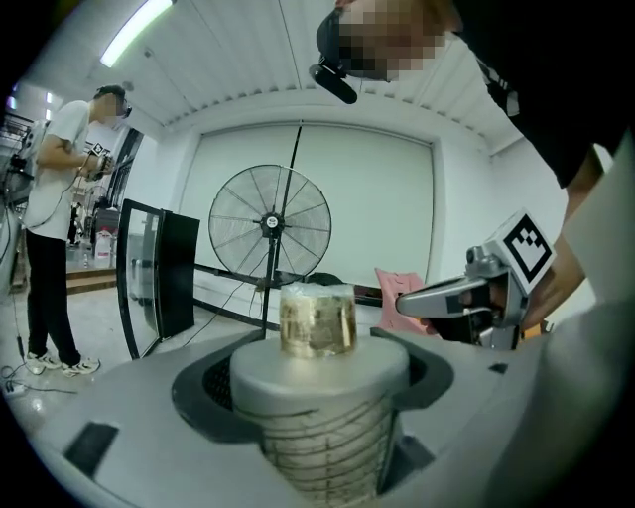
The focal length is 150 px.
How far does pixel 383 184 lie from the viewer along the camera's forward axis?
166.5 centimetres

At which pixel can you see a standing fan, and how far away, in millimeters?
(270,224), 909 millimeters

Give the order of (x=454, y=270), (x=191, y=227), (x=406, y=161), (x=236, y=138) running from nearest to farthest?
1. (x=191, y=227)
2. (x=454, y=270)
3. (x=406, y=161)
4. (x=236, y=138)

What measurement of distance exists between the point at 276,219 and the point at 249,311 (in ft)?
3.919

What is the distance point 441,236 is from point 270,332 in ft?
7.373

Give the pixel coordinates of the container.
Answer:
(319, 397)

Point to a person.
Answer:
(55, 218)

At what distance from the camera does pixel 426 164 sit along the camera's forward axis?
1593mm

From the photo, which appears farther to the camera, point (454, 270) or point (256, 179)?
point (454, 270)

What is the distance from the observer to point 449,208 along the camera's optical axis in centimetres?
138.6

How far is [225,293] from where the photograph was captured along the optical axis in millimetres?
1597

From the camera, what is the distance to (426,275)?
5.302 feet

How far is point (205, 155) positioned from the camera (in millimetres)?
1954

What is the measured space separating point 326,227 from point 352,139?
64.13 inches

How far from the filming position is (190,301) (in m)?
1.187

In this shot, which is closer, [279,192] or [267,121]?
[279,192]

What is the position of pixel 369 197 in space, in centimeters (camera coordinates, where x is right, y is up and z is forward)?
(62.9, 68.2, 168.6)

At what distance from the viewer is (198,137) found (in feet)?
6.185

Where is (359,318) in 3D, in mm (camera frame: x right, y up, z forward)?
(458, -702, 1513)

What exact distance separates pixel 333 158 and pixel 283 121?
1.044m
